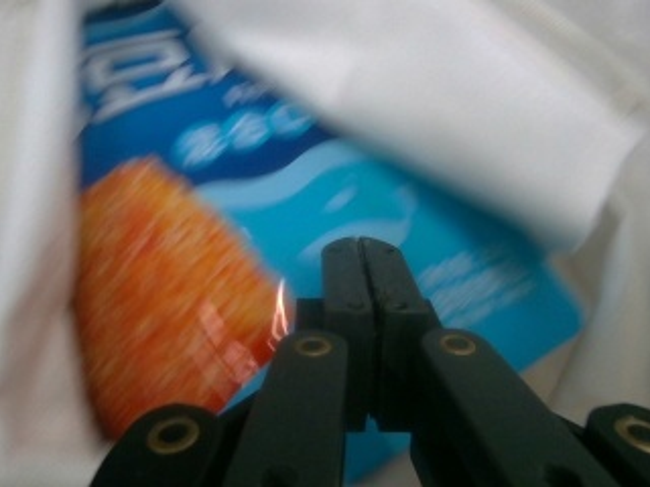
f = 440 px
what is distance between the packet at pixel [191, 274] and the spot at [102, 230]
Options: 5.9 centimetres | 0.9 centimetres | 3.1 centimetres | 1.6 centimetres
3.1 centimetres
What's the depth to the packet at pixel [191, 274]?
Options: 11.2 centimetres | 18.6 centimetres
11.2 centimetres
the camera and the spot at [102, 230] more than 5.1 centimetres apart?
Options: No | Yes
Yes
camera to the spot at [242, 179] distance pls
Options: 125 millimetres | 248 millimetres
125 millimetres
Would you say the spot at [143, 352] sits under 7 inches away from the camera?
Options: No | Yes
Yes
